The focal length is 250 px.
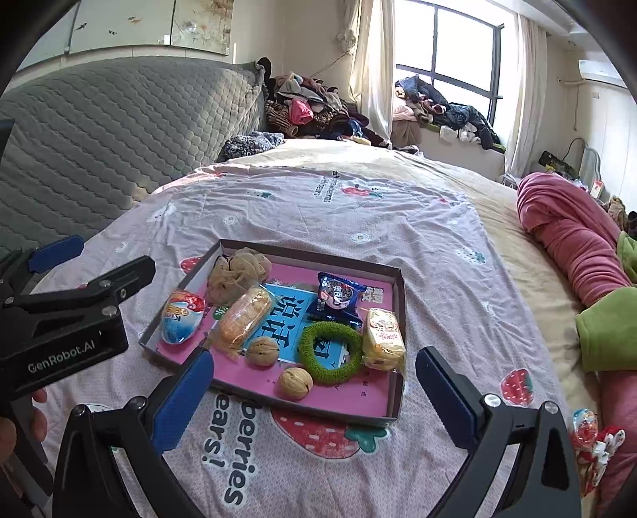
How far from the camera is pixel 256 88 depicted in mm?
1174

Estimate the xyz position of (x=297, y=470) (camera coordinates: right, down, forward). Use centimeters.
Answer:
(-1.7, 17.6, 17.3)

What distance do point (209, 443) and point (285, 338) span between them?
15.5cm

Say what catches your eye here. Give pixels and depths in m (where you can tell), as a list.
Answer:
- tray (394, 399): 0.221 m
- yellow snack pack (383, 335): 0.250 m
- green ring (331, 353)

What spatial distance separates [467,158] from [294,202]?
2545mm

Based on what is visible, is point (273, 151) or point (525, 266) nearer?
point (525, 266)

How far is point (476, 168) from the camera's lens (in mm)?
2093

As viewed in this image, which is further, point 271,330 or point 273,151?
point 273,151

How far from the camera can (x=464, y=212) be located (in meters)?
0.60

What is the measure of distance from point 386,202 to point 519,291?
0.40 meters

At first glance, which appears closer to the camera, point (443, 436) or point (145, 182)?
point (443, 436)

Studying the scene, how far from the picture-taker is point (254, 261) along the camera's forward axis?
33.4 cm

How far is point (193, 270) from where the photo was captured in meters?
0.34

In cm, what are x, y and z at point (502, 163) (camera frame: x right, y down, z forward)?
(208.7, -129.2, 192.6)

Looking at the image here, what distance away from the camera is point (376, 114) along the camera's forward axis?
1.85 m

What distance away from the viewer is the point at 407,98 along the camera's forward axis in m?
1.95

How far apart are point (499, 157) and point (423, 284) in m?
2.77

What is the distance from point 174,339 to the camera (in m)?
0.24
